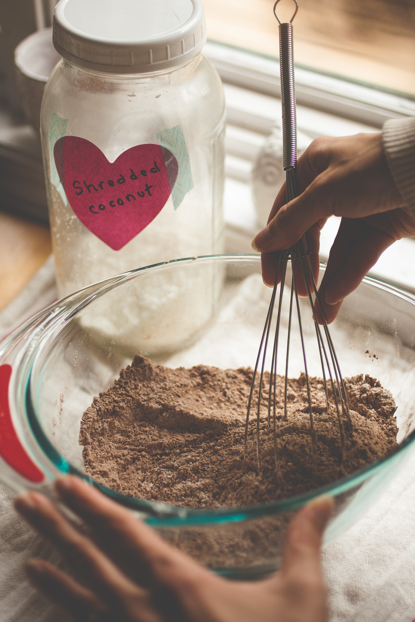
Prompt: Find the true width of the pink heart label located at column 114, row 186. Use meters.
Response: That'd be about 0.079 meters.

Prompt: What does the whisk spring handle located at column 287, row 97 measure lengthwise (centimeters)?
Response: About 8.4 centimeters, I think.

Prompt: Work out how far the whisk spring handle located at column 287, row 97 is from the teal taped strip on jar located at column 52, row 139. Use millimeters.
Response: About 180 millimeters, straight-line.

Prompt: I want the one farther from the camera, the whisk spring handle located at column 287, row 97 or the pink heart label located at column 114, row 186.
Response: The pink heart label, by depth.

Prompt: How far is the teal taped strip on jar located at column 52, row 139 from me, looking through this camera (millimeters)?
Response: Estimated at 544 millimeters.

